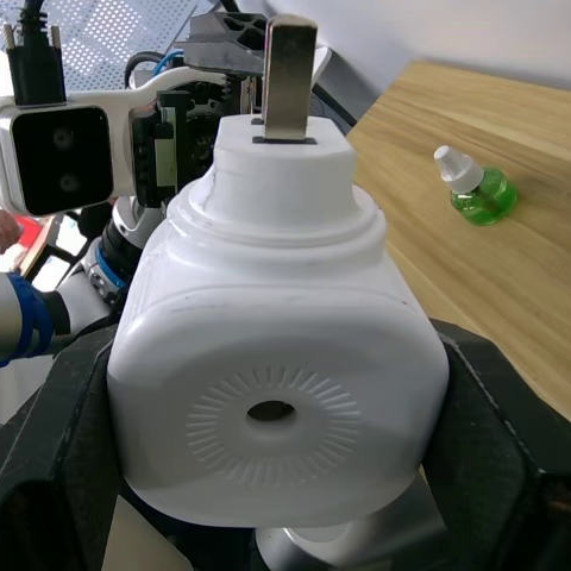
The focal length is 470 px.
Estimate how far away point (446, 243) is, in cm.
41.5
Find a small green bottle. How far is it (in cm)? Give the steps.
Location: (483, 195)
Edges: (438, 149), (504, 216)
Size in pixels = √((504 − 438)² + (216 − 149)²) = 94 px
True size ≈ 7.8 cm
Distance = focal length × true size ÷ size in pixels = 470 × 7.8 ÷ 94 = 39.0 cm
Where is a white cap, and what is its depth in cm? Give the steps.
Location: (463, 173)
Edges: (437, 149), (475, 187)
Size in pixels = √((475 − 437)² + (187 − 149)²) = 54 px
True size ≈ 4.4 cm
Distance = focal length × true size ÷ size in pixels = 470 × 4.4 ÷ 54 = 38.3 cm
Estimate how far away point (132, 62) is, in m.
0.265
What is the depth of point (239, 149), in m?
0.069
